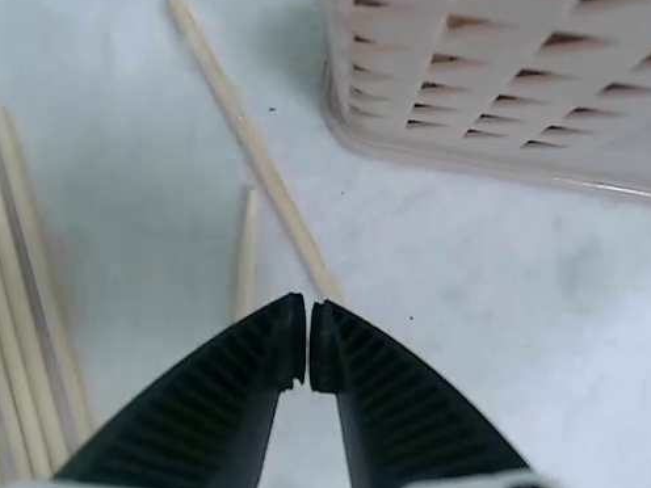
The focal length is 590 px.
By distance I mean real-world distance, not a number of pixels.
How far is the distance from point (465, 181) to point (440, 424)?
11.6 cm

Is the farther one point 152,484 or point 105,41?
point 105,41

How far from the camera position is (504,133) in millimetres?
159

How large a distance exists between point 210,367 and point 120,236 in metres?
0.102

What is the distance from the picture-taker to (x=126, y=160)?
199mm

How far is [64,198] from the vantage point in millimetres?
198

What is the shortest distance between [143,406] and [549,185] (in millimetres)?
147

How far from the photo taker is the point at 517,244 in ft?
0.626

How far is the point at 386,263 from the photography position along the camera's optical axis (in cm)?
19.2

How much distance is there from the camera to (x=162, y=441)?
9.0cm

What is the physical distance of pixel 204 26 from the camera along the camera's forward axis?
205 mm

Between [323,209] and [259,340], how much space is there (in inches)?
3.25

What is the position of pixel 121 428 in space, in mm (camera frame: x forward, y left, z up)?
(93, 31, -28)

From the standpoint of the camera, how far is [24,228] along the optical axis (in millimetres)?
197

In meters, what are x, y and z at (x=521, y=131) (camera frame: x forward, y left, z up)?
(0.156, -0.052, 0.030)

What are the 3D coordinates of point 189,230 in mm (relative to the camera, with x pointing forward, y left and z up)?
(195, 44, 5)

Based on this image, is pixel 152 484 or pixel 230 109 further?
pixel 230 109

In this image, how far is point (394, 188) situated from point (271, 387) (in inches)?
3.88

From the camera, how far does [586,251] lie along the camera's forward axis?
190 millimetres

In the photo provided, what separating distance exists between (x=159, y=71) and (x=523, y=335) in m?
0.149
